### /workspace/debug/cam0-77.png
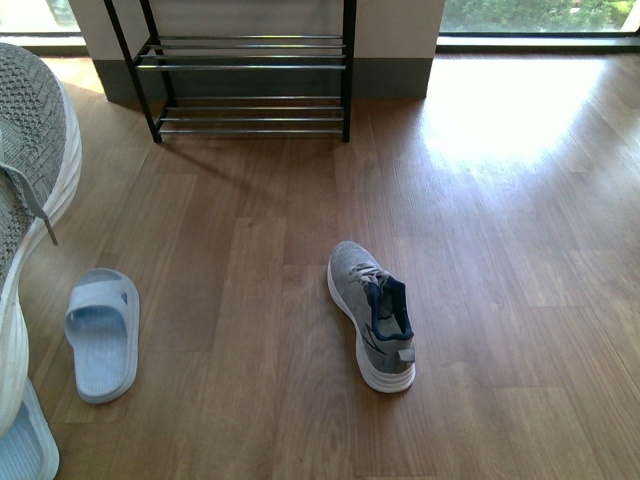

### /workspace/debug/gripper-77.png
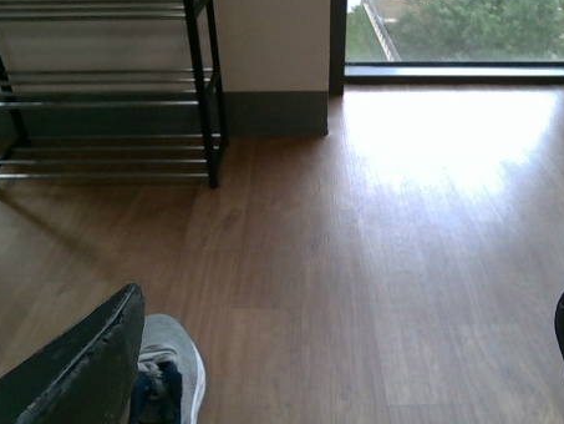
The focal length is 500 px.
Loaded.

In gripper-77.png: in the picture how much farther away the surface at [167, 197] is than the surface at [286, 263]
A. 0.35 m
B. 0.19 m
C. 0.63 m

B.

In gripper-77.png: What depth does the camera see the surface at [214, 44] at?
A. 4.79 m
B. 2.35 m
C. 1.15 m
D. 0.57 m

C.

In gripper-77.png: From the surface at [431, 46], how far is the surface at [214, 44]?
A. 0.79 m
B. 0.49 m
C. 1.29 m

A.

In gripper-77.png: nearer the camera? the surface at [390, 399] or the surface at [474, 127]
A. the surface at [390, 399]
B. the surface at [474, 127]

A.

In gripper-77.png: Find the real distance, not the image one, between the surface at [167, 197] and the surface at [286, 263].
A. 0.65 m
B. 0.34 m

B.

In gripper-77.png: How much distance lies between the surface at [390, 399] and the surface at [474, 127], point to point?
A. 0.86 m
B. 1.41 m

A.

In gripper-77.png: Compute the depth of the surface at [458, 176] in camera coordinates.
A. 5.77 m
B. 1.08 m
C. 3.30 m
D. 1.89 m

B.

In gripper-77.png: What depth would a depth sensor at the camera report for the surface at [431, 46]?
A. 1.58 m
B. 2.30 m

A.

